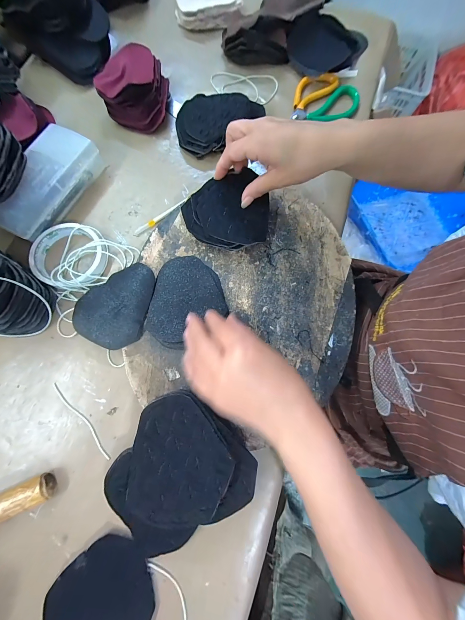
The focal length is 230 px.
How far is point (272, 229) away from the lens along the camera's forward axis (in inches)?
12.74

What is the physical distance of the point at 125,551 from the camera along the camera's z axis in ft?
0.78

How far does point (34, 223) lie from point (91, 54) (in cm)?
30.1

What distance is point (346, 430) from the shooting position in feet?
1.11

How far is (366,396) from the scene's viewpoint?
302 mm

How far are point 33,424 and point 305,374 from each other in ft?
1.05

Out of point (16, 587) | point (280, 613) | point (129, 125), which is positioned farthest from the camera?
point (280, 613)

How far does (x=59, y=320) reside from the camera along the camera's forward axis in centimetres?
29.2

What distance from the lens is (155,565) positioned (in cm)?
23.7

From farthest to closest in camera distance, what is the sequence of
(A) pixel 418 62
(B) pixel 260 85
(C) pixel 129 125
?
(A) pixel 418 62
(B) pixel 260 85
(C) pixel 129 125

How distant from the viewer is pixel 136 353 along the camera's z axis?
0.28 m

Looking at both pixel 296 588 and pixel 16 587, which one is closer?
pixel 16 587

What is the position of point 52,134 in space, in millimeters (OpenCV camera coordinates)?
(-240, -233, 308)

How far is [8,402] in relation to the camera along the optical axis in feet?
0.89

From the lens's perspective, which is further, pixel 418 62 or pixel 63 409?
pixel 418 62

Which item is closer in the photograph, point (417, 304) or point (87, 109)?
point (417, 304)

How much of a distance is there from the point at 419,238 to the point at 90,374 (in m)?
1.37

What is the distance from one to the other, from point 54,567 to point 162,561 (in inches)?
4.23

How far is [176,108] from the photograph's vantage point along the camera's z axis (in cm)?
37.8

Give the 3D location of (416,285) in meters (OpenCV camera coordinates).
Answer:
(0.195, -0.026, 0.246)

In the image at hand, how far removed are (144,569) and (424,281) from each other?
1.341 feet

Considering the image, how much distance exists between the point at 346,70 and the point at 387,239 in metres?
0.87

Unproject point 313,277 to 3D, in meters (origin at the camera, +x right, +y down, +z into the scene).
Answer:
(0.107, -0.043, 0.307)
